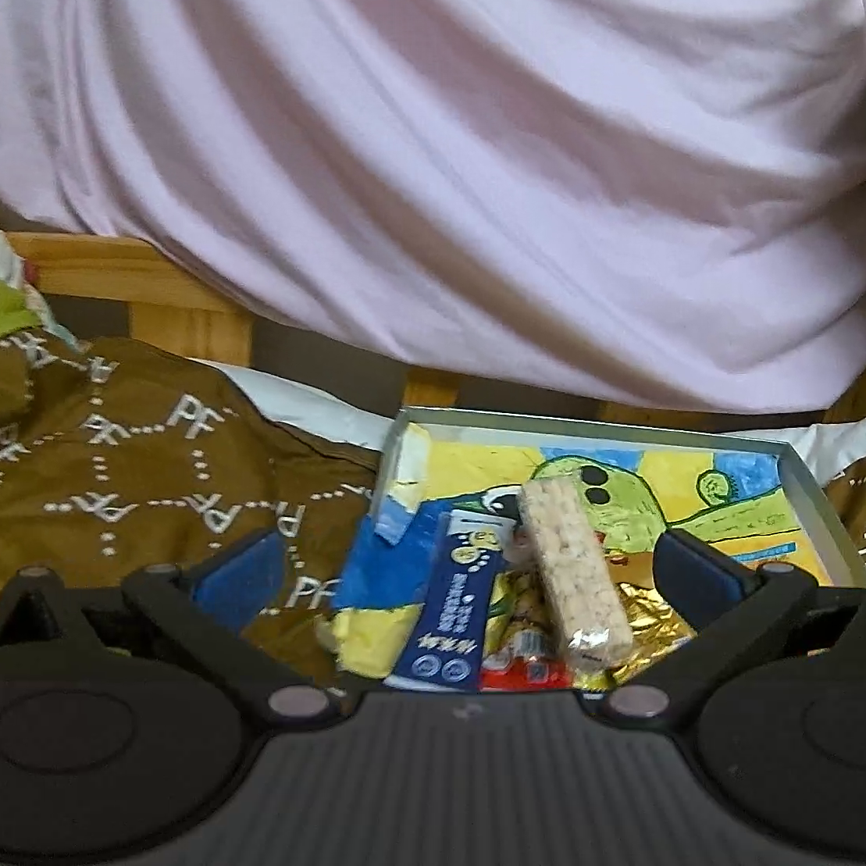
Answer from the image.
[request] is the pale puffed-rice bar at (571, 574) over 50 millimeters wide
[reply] No.
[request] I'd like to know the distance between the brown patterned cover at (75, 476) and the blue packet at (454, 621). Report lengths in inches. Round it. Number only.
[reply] 10
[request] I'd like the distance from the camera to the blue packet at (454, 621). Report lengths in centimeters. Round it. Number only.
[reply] 30
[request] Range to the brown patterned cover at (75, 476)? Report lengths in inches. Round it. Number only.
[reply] 12
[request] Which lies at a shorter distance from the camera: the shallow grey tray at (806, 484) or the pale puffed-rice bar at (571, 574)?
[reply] pale puffed-rice bar
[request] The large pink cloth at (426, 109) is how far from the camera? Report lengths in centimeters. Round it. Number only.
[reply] 43
